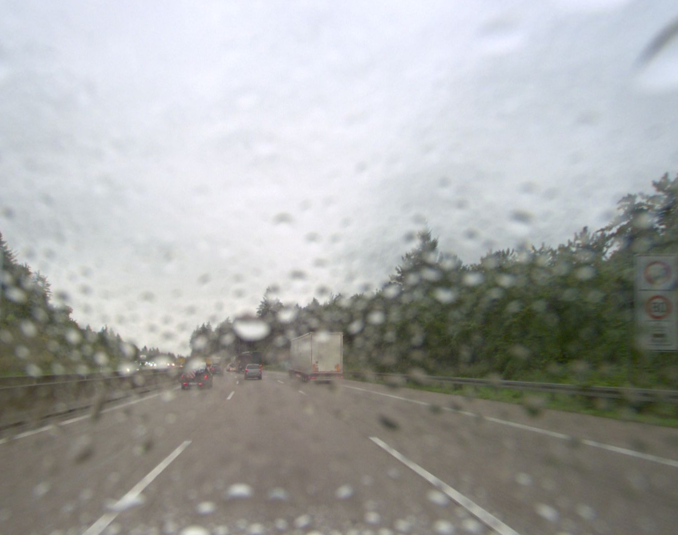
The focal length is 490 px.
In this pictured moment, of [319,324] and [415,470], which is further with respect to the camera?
[319,324]

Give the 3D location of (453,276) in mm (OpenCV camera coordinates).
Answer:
(12503, 1331, 58841)

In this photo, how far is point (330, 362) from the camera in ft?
119

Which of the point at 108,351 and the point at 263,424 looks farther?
the point at 108,351

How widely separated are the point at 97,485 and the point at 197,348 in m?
22.5

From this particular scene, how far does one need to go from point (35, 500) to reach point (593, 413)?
14.1 meters

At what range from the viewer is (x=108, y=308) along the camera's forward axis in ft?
46.8

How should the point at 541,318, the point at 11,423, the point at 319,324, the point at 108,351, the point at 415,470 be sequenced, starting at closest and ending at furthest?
1. the point at 415,470
2. the point at 11,423
3. the point at 108,351
4. the point at 541,318
5. the point at 319,324

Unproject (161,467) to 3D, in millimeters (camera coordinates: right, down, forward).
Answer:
(-2703, 2971, 6690)

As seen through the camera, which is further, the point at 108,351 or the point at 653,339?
the point at 653,339

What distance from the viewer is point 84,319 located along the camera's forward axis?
549 inches

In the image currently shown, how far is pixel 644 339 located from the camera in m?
15.6

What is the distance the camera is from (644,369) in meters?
20.8

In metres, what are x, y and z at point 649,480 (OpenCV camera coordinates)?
(3.83, 2.66, 6.32)

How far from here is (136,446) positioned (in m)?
8.46

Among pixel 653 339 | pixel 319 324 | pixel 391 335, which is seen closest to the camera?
pixel 653 339

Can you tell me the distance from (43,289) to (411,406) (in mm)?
12523

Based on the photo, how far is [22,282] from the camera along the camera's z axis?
1329 cm

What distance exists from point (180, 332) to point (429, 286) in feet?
117

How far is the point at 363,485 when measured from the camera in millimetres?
5880

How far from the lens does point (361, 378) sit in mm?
42916

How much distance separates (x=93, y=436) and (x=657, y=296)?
16147 millimetres

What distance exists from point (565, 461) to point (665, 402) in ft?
23.9
